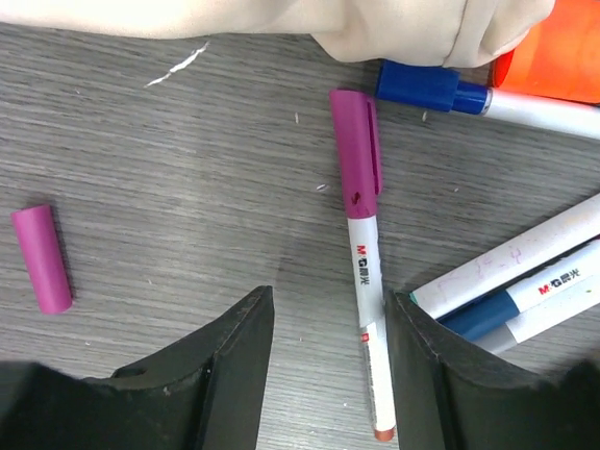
<question>Is the arm lined up on the pen seen at x=352, y=108, give or take 1.7 in? Write 1 for yes and 0 for no.</question>
<answer>0</answer>
<question>How far are the gripper fingertips from the magenta cap seen at x=33, y=223, in inches? Just the number.</question>
<answer>4.2</answer>
<question>If I'm looking through this camera, how far away is the pen seen at x=352, y=108, in inches? Just the number.</question>
<answer>5.0</answer>
